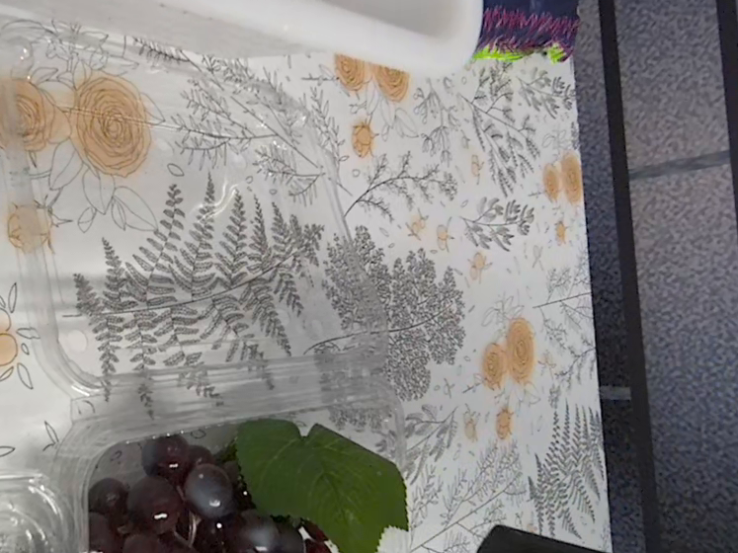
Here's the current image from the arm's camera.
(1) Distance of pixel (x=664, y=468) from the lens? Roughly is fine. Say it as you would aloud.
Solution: Seventy centimetres
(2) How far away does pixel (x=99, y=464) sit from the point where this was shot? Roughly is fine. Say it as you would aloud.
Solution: Twenty-four centimetres
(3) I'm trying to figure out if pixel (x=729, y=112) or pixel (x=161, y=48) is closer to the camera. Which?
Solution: Pixel (x=161, y=48)
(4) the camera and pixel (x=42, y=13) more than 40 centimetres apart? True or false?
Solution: False
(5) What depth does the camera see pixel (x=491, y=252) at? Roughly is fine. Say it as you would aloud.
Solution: Fifty-two centimetres
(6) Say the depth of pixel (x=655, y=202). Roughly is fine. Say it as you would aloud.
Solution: Seventy centimetres
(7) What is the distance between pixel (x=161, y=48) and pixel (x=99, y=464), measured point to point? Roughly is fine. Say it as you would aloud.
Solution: Seventeen centimetres
